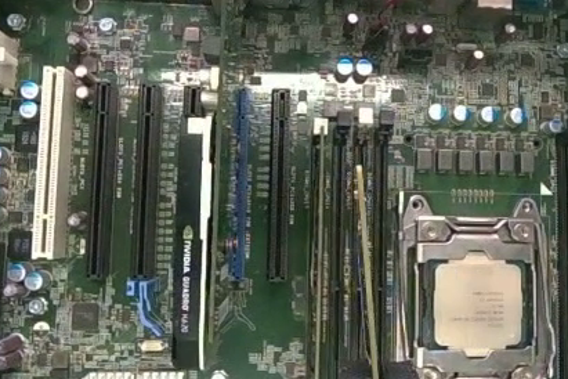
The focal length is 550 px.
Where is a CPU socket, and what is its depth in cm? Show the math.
Location: (474, 324)
Opposite edges: (396, 297), (550, 305)
Size in pixels = √((550 − 396)² + (305 − 297)²) = 154 px
True size ≈ 7.6 cm
Distance = focal length × true size / size in pixels = 550 × 7.6 / 154 = 27.1 cm
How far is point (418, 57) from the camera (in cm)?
26.6
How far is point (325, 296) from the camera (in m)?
0.259
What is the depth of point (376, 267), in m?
0.262
